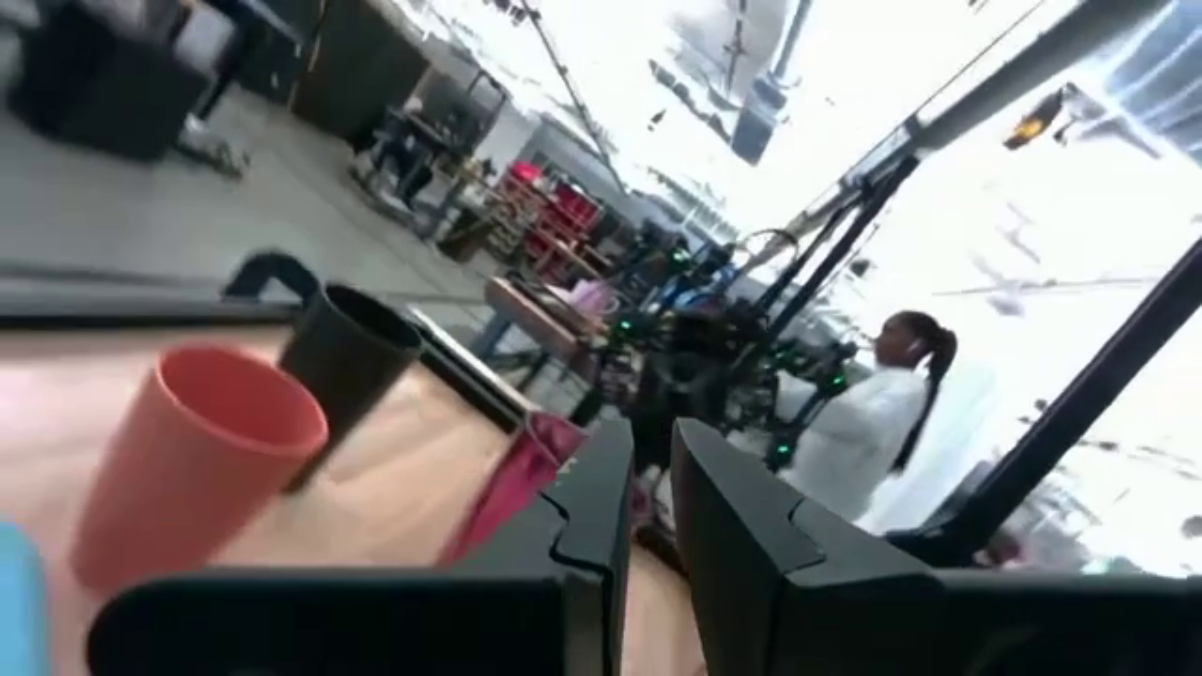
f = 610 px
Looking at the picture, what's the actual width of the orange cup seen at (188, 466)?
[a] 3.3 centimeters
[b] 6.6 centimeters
b
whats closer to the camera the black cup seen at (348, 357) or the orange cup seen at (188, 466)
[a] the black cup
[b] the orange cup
b
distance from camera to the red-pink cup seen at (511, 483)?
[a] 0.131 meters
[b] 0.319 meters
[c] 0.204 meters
b
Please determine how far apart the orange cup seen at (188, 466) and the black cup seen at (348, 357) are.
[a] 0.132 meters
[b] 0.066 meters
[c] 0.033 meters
a
